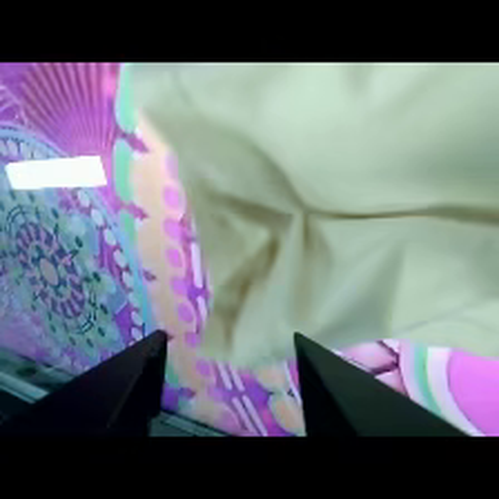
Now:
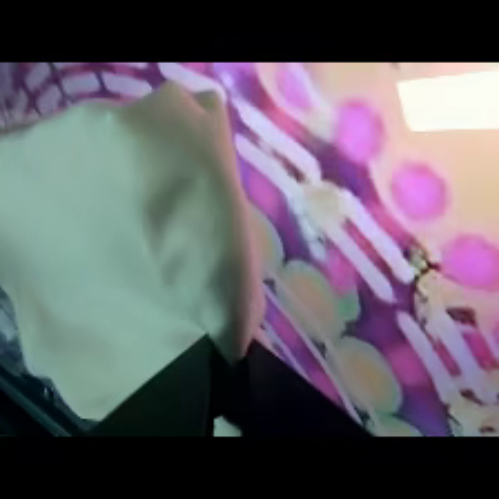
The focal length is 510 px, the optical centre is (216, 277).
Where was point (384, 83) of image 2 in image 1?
out of view
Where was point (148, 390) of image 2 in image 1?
on the gripper
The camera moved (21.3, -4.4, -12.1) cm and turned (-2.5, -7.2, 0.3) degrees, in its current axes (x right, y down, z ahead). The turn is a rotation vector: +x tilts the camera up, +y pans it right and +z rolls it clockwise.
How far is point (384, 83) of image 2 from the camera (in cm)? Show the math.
In image 1: out of view, so can't triangulate
Depth by eye ≈ 14.7 cm
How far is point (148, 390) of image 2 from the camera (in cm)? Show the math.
In image 1: it moves with the camera, so can't triangulate
Depth by eye ≈ 13.7 cm
